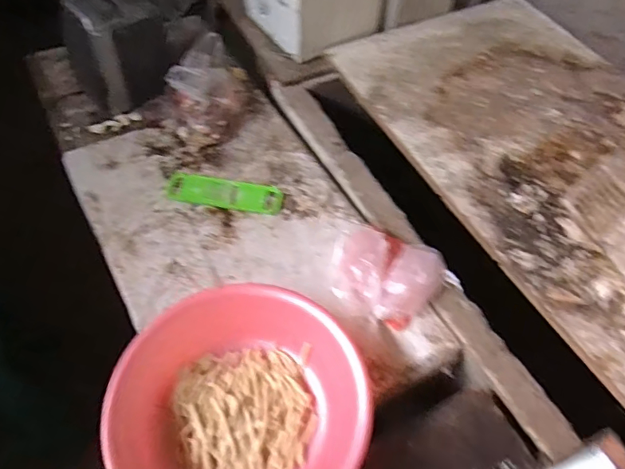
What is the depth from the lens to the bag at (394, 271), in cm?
106.6
